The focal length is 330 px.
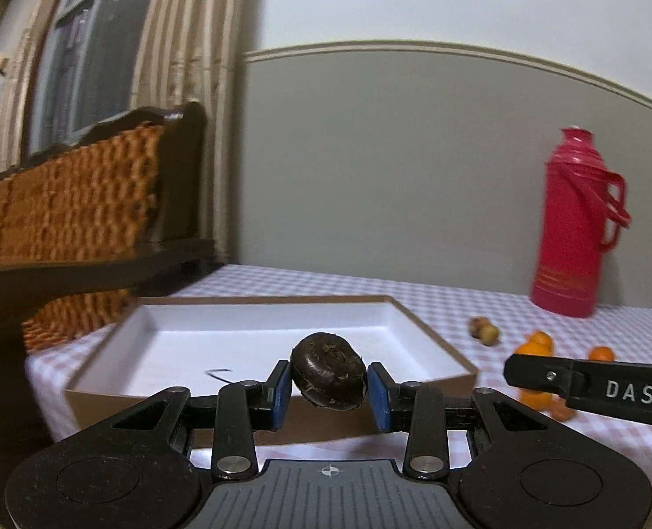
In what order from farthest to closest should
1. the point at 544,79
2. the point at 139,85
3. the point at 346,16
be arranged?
1. the point at 139,85
2. the point at 346,16
3. the point at 544,79

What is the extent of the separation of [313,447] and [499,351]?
27.6cm

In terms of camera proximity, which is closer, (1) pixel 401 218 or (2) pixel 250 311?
(2) pixel 250 311

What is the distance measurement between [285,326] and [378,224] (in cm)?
38.1

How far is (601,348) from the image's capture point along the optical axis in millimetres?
284

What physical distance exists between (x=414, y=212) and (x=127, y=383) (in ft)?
1.999

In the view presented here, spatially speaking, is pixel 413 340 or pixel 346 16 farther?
pixel 346 16

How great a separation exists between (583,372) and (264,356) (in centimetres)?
29.3

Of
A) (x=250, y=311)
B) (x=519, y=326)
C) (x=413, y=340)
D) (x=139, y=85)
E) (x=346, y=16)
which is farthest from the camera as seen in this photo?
(x=139, y=85)

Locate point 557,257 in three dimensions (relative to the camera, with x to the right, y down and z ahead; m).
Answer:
(0.426, -0.021, 0.501)

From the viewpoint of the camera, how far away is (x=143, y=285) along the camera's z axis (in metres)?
0.573

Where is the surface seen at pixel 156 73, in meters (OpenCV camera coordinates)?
(-0.448, -0.517, 0.683)

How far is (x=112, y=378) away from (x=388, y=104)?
0.696 meters

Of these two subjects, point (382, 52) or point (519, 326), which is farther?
point (382, 52)

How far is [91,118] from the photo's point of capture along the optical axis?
3.288 ft

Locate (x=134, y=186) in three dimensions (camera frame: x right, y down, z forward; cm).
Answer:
(-41.6, -17.8, 62.0)

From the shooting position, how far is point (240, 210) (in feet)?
2.571

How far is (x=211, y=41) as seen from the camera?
657mm

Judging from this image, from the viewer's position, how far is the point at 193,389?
0.859 ft

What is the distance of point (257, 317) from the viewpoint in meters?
0.392

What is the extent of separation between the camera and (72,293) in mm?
354

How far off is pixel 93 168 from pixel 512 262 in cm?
103.5

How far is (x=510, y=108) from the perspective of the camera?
0.581m
